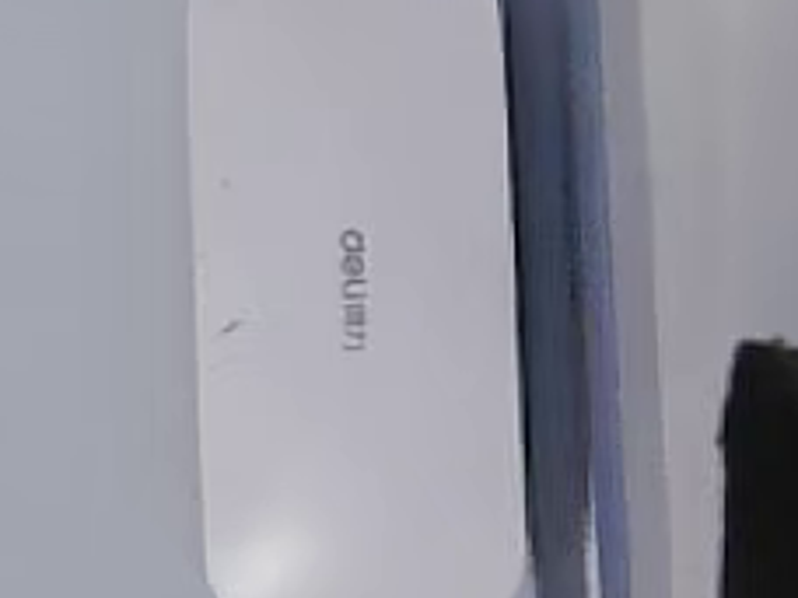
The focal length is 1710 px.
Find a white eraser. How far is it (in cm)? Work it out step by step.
Location: (344, 68)
Edge pixels: (199, 296), (514, 285)
Apparent span = √((514 − 199)² + (296 − 285)²) = 315 px
True span ≈ 6.3 cm
Distance from the camera = focal length × true span ÷ apparent span = 1710 × 6.3 ÷ 315 = 34.2 cm
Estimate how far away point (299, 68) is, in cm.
34.6
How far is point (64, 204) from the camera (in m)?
0.361
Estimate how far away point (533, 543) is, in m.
0.351
